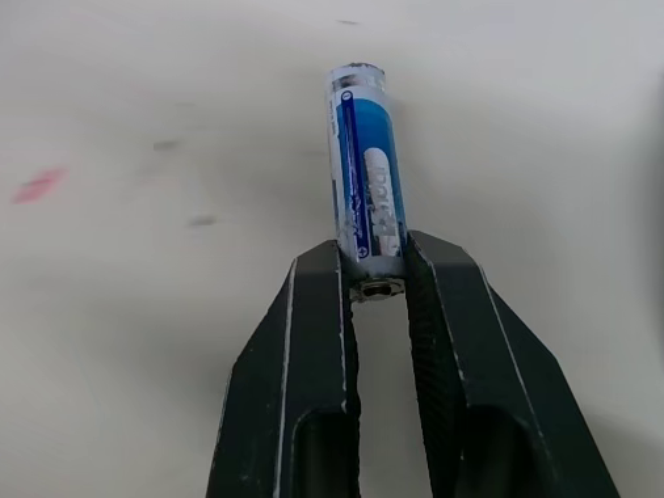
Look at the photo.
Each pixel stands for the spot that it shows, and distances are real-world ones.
### Pixel (488, 346) and pixel (310, 315): distance?
0.9 inches

### Is the camera more than 5 inches away from pixel (551, 385)?
no

### Which is farther away in this picture, pixel (647, 300) or pixel (310, 315)?
pixel (647, 300)

### Please tell me the depth of pixel (648, 216) as seen from the camera.
4.7 inches

